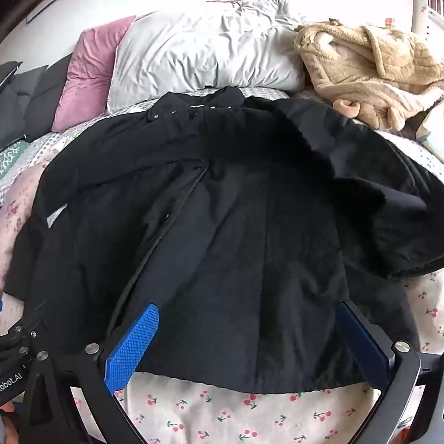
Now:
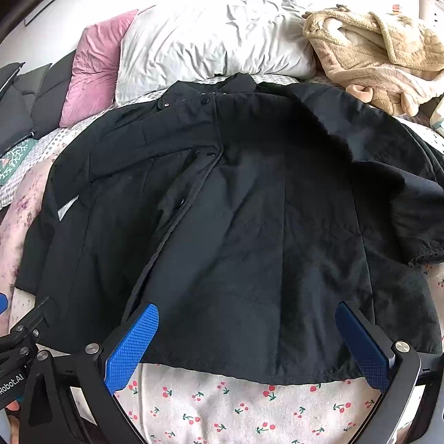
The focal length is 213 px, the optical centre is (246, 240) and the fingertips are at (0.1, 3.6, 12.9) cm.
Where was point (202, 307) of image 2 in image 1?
[184, 319]
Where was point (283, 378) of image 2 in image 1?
[262, 388]
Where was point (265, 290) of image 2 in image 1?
[245, 302]
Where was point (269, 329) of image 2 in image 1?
[249, 340]
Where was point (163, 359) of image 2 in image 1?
[148, 368]
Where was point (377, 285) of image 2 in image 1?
[356, 298]
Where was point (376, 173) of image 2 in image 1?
[357, 189]
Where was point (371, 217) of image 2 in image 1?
[351, 232]
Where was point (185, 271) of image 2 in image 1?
[167, 285]
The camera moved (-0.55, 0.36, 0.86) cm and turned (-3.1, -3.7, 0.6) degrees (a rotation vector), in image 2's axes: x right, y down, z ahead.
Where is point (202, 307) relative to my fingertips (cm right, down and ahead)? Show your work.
Match in image 1: (184, 319)
Lens distortion: small
Corrected for the turn = (184, 319) rotated by (3.1, 3.7, -0.6) degrees = (200, 306)
Shift in x = 200 − 202 = -2 px, too small to triangulate
Estimated depth ≈ 17.6 cm
Right of the camera ≈ -3.8 cm
Down from the camera ≈ 5.8 cm
Offset = (right, down, depth) − fingertips = (-3.8, 5.8, 17.6) − (0.1, 3.6, 12.9) = (-3.9, 2.2, 4.7) cm
Would closing now pinch that exact spot? no
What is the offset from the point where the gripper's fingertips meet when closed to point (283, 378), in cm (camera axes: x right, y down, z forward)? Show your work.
Match in image 1: (262, 388)
Lens distortion: too large to triangulate
Estimated depth ≈ 14.6 cm
Right of the camera ≈ 3.0 cm
Down from the camera ≈ 11.4 cm
Offset = (right, down, depth) − fingertips = (3.0, 11.4, 14.6) − (0.1, 3.6, 12.9) = (2.9, 7.8, 1.7) cm
Would closing now pinch that exact spot? no
